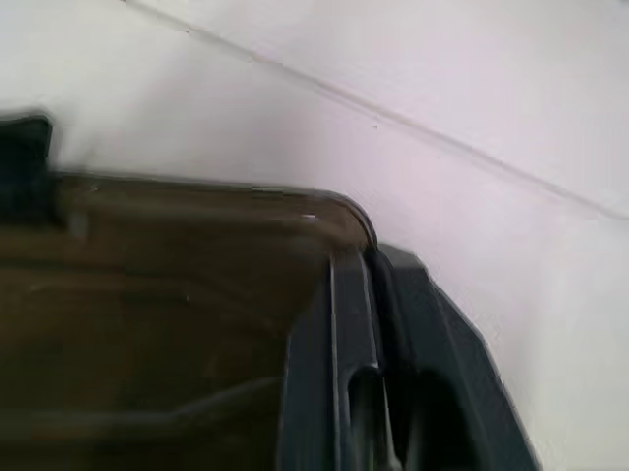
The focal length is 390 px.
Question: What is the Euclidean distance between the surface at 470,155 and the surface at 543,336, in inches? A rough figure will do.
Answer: I get 2 in.

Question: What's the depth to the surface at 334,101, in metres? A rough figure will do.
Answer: The camera is 0.12 m from the surface at 334,101.

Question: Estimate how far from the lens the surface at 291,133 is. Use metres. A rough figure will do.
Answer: Around 0.11 m.

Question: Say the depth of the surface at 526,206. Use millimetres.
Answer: It's 122 mm away.

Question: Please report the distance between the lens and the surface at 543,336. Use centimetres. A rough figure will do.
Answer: Its depth is about 10 cm.

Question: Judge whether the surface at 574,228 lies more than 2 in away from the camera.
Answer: yes

